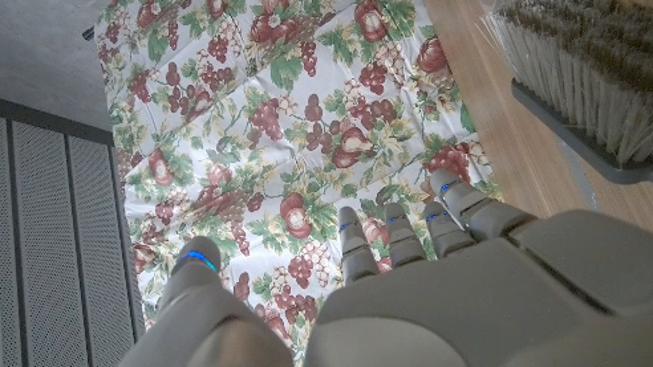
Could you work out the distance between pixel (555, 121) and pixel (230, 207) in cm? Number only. 61.6
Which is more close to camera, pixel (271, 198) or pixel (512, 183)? pixel (512, 183)
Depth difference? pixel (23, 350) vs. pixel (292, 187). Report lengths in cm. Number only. 37.0
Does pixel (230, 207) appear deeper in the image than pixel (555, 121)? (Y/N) Y
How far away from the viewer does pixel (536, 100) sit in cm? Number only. 19.9
